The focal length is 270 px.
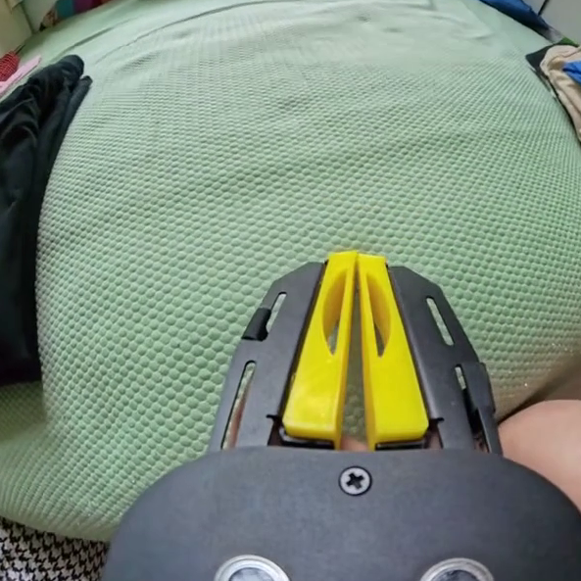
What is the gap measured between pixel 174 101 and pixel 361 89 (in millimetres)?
192

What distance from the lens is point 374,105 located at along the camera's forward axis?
0.22 m

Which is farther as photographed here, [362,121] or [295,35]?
[295,35]

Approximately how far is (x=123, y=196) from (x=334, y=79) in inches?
9.06

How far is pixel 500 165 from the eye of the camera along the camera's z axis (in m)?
0.18

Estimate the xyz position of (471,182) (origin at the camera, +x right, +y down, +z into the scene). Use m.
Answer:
(0.143, -0.088, 0.177)

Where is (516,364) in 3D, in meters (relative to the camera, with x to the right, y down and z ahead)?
(0.144, 0.053, 0.135)

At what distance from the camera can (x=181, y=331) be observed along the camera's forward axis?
0.539 feet

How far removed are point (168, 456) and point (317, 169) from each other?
0.22m

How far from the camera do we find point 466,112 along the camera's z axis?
0.21 meters

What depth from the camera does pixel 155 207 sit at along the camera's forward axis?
0.20 meters

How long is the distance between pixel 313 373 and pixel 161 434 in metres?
0.13

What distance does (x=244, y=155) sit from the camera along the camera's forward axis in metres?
0.20

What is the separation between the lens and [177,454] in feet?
0.48

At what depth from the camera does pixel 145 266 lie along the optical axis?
0.18 meters

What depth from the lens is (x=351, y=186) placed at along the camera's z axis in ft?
0.61

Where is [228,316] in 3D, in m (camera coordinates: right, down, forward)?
(-0.037, 0.015, 0.163)

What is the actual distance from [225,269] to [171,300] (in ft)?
0.13

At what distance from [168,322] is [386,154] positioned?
0.20m

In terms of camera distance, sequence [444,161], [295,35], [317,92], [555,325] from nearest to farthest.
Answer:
[555,325]
[444,161]
[317,92]
[295,35]

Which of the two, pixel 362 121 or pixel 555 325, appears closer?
pixel 555 325

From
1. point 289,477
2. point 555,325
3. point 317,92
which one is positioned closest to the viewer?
point 289,477
